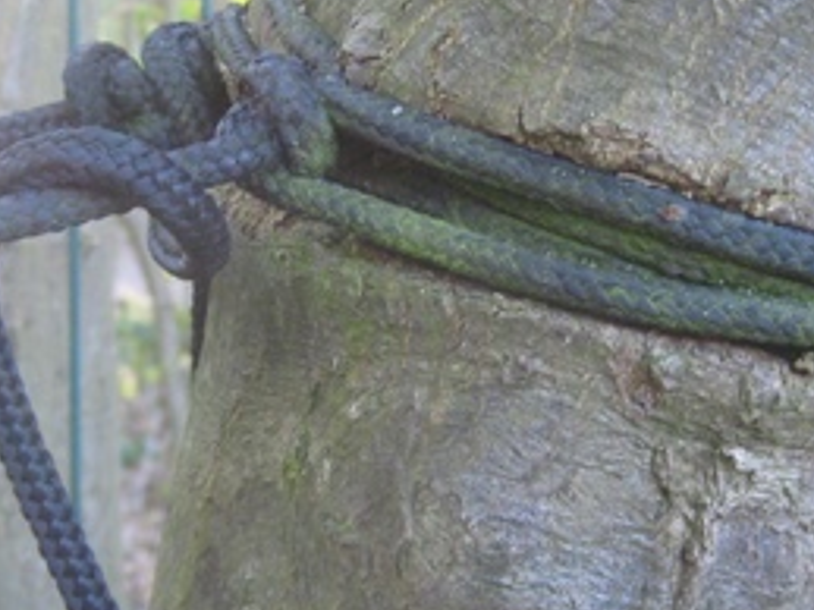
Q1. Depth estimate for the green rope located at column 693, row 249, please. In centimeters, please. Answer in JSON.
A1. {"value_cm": 55.6}

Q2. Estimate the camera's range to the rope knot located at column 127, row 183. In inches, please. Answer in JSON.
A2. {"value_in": 23.0}

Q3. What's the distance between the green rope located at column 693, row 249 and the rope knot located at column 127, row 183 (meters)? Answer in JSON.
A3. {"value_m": 0.122}

